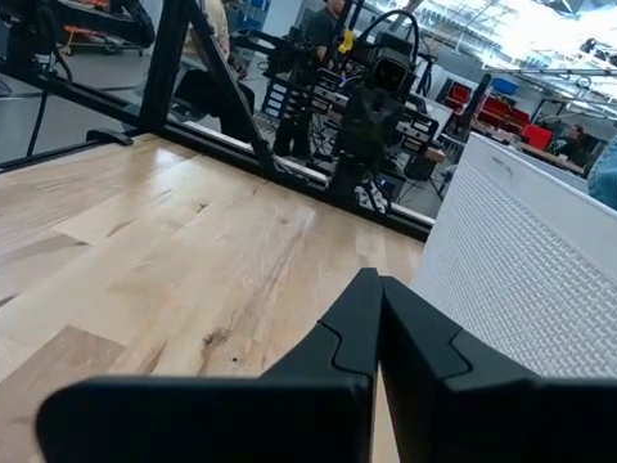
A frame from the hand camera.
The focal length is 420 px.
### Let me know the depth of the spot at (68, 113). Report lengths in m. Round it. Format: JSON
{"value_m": 0.69}

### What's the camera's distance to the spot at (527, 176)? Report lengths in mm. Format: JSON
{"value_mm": 265}

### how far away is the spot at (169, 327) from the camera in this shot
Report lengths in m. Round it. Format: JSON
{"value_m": 0.34}

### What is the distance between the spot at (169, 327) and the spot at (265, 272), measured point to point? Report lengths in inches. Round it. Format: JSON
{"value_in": 6}

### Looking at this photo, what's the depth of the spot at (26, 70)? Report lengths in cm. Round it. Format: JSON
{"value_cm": 76}

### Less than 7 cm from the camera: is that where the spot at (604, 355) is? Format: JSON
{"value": false}

